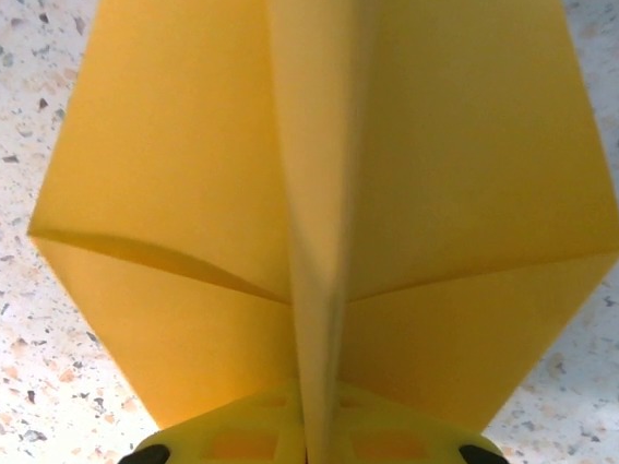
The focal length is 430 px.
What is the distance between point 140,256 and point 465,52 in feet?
0.232

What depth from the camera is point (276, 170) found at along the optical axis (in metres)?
0.080

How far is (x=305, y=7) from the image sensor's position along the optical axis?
74mm

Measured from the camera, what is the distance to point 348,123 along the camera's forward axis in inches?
3.05

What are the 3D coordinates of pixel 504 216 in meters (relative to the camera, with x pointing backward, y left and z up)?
(-0.079, -0.036, 0.003)

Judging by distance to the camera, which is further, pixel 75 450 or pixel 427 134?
pixel 75 450

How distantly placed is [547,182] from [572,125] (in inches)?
0.42

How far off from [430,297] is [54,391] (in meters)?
0.092

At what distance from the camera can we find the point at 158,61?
0.258 ft

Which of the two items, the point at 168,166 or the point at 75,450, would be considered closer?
the point at 168,166

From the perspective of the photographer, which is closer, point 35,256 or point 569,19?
point 569,19

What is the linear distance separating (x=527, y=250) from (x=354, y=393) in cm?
4.2

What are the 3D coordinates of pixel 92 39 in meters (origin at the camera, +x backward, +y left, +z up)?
(-0.079, 0.040, 0.036)

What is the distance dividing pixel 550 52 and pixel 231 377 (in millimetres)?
86

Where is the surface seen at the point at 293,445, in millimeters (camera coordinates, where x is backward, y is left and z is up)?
(-62, 2, -32)

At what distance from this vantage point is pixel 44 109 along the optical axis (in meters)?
0.085

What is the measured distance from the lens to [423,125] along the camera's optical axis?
77 mm

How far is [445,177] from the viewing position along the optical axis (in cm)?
7.8

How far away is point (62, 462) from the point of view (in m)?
0.108

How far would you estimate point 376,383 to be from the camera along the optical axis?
0.286ft
